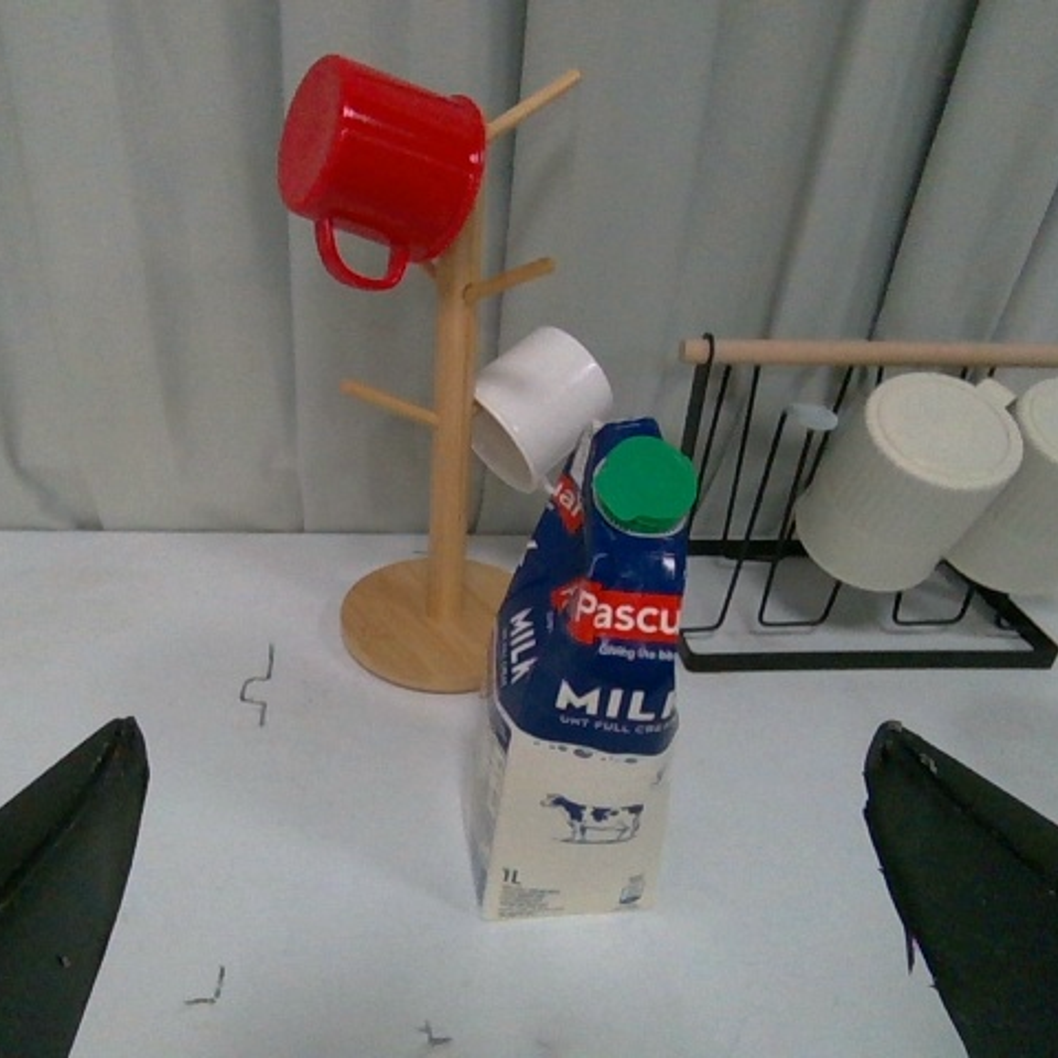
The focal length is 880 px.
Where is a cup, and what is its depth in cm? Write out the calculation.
Position in the image: (545, 391)
Opposite edges: (483, 462), (585, 349)
Apparent size = √((585 − 483)² + (462 − 349)²) = 152 px
True size ≈ 8.4 cm
Distance = focal length × true size / apparent size = 880 × 8.4 / 152 = 48.6 cm
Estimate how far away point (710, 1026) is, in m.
0.33
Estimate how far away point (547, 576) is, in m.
0.32
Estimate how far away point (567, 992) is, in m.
0.34
